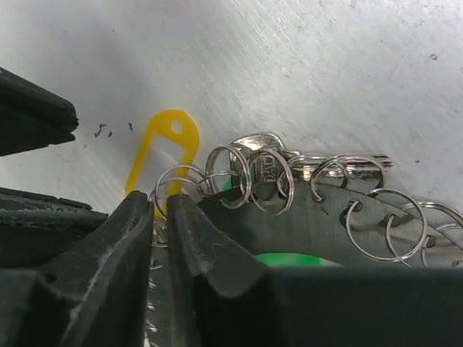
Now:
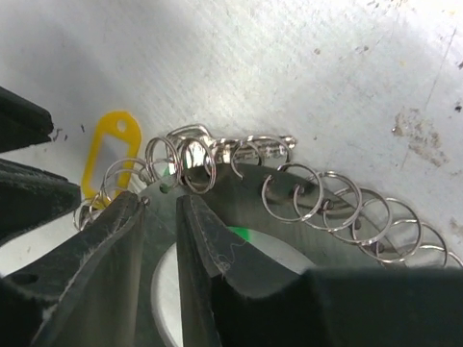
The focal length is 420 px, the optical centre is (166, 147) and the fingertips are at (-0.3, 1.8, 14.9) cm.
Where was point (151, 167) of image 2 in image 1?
[211, 179]
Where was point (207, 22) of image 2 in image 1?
[293, 13]
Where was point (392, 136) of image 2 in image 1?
out of view
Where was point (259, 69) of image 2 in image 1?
[354, 74]
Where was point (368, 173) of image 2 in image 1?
out of view
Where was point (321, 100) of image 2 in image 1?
[432, 116]
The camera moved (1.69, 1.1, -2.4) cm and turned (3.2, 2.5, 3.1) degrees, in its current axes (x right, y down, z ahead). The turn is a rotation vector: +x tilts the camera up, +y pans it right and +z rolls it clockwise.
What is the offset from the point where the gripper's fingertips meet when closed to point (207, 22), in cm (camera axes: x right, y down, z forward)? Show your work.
Same point in image 1: (293, 13)
Lens distortion: small
With the camera's turn undone = (293, 13) rotated by (-3.2, -2.5, -3.1) degrees = (265, 34)
Shift in x = 265 - 207 = 58 px
Pixels from centre = 265 - 166 = 99 px
Depth = (focal length * move right - pixels from centre * move ahead) / shift = (420 * 1.69 - 99 * (-2.4)) / 58 = (709.8 - (-237.6)) / 58 = 947.4 / 58 = 16.3 cm
Right of the camera = (x - centre x) * depth / focal length = (207 - 166) * 16.3 / 420 = 1.6 cm
Down from the camera = (y - centre y) * depth / focal length = (22 - 147) * 16.3 / 420 = -4.9 cm
From the fingertips = (right, down, depth) - fingertips = (1.6, -4.9, 16.3) - (-0.3, 1.8, 14.9) = (1.9, -6.7, 1.4) cm
Is that point where the fingertips would close? no
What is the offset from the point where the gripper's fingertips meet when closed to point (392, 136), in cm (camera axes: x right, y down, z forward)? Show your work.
Same point in image 1: out of view, so can't triangulate
Depth: about 14.4 cm
Right of the camera = (x - centre x) * depth / focal length = (392 - 166) * 14.4 / 420 = 7.7 cm
Down from the camera = (y - centre y) * depth / focal length = (136 - 147) * 14.4 / 420 = -0.4 cm
From the fingertips = (right, down, depth) - fingertips = (7.7, -0.4, 14.4) - (-0.3, 1.8, 14.9) = (8.0, -2.2, -0.5) cm
Is that point where the fingertips would close? no
